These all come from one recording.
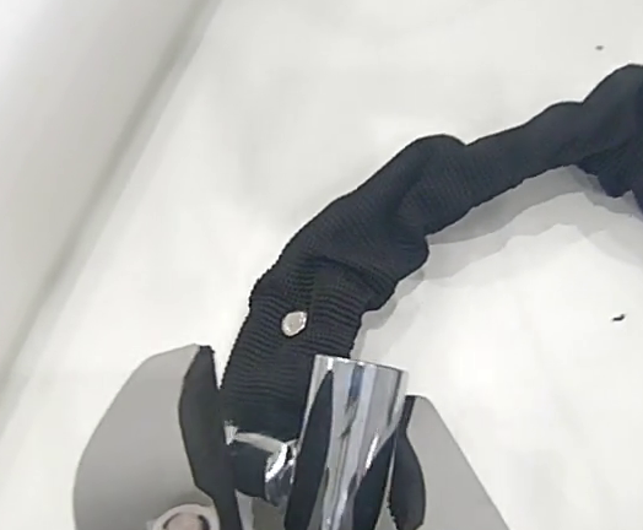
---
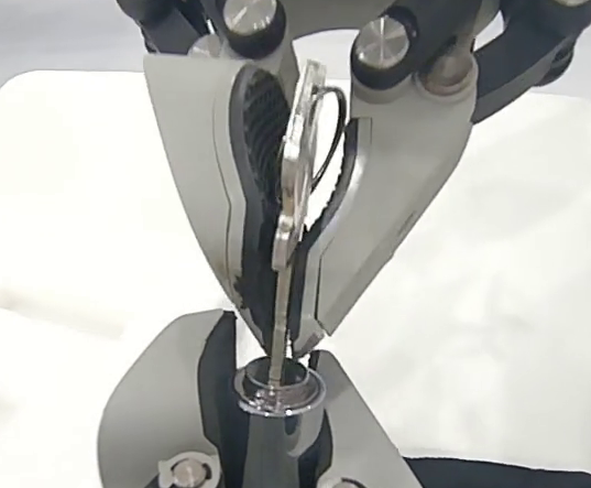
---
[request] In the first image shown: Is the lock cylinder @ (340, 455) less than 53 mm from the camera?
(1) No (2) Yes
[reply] 1
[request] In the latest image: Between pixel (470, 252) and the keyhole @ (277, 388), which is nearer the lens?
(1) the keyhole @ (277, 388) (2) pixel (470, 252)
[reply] 1
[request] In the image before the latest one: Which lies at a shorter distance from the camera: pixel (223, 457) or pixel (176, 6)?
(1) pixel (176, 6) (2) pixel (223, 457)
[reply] 2
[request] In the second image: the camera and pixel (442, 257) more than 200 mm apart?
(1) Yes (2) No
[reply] 1
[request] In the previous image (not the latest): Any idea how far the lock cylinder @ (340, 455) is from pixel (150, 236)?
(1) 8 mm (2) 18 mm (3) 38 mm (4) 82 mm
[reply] 4
